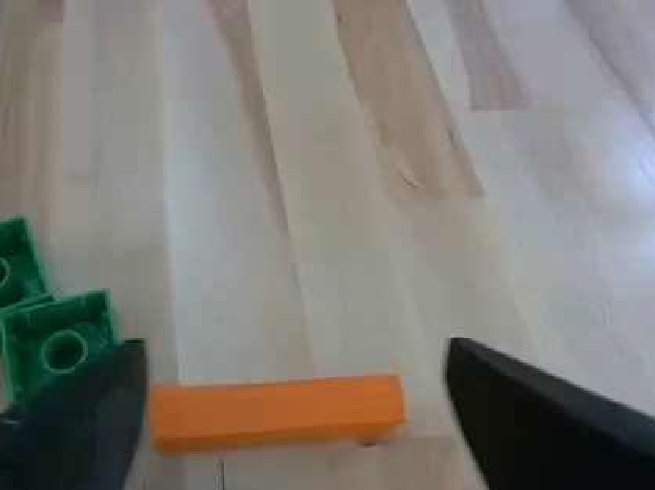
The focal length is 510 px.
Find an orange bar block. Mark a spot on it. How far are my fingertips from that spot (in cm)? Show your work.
Where the fingertips would meet: at (310, 365), depth ~ 10.9 cm
Orange bar block: at (240, 415), depth ~ 14.3 cm
Ahead = object depth - fingertip depth = 14.3 - 10.9 = 3.4 cm
Right of the fingertips ~ -1.6 cm
Down from the fingertips ~ 2.0 cm
Distance = sqrt(ahead**2 + right**2 + down**2) = sqrt(3.4**2 + (-1.6)**2 + 2.0**2) = 4.3 cm
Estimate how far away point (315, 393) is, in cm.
14.7
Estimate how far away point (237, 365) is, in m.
0.172
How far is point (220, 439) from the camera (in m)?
0.144
